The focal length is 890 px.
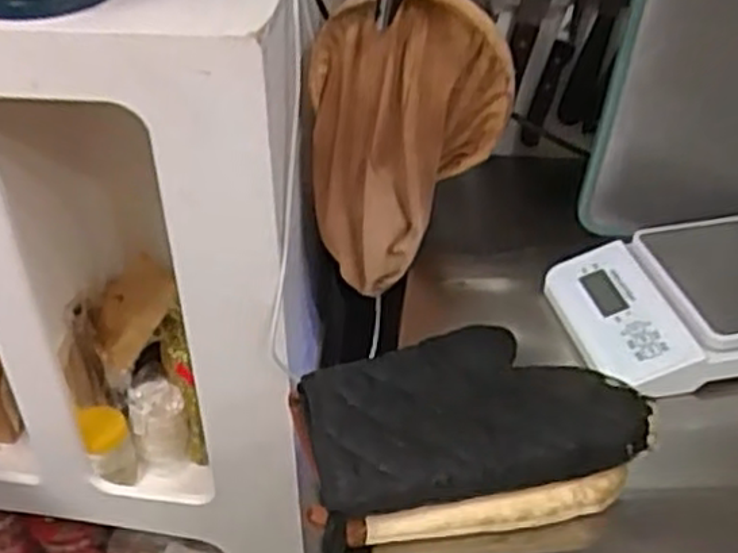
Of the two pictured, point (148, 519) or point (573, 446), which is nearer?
point (573, 446)

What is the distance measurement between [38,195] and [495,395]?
0.692 metres

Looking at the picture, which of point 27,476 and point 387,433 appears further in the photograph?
point 27,476

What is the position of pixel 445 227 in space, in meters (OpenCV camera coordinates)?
(0.091, -0.058, 1.088)

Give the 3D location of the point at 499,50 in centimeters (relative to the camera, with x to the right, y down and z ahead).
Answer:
(11.2, -19.5, 79.7)

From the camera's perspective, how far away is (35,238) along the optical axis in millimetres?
1141

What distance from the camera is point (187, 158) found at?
79.0 centimetres

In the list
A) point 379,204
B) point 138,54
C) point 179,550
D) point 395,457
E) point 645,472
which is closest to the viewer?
point 395,457

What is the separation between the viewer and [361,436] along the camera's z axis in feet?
1.953

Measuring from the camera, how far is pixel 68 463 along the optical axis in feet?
3.672

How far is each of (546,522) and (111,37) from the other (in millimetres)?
508

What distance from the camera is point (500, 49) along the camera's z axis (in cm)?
79.8

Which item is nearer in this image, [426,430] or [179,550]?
[426,430]

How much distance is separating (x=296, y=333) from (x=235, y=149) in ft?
0.913

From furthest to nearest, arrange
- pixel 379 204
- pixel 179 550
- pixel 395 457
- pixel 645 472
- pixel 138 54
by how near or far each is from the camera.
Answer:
pixel 179 550, pixel 645 472, pixel 379 204, pixel 138 54, pixel 395 457

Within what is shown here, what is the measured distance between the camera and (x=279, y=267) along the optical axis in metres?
0.859

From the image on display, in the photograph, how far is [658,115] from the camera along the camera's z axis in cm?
79.9

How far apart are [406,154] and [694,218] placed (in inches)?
10.57

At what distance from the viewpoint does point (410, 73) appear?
819 millimetres

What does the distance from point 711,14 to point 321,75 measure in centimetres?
33.3

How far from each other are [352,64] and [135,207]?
1.304ft

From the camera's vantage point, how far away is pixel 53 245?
1.155 meters

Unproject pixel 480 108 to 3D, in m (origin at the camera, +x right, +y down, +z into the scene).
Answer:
(0.100, -0.151, 0.830)
